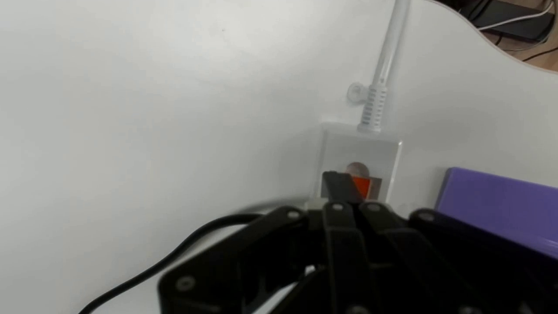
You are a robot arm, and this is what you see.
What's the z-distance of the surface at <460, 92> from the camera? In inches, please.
8.7 in
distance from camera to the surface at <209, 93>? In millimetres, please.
237 mm
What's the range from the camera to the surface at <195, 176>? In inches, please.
9.9 in
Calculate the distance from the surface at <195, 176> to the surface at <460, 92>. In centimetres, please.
20.2 cm
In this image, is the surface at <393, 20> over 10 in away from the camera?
Nope
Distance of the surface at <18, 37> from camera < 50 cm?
Yep
